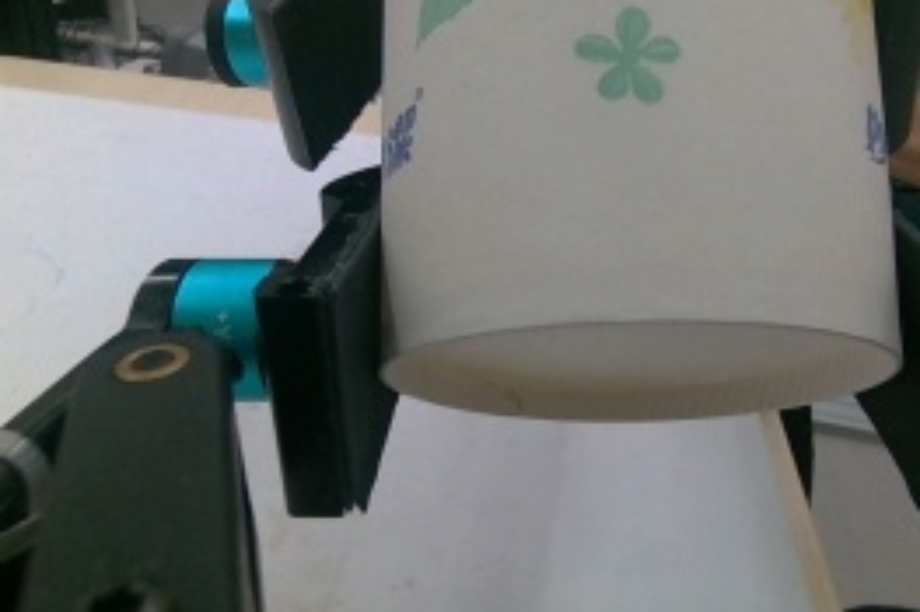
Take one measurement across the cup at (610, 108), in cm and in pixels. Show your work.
Physical span ≈ 5.5 cm
Edges: (383, 108), (883, 108)
Span in pixels = 883 - 383 = 500 px
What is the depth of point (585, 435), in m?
0.285
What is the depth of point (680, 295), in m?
0.067
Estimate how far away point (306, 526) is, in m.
0.233
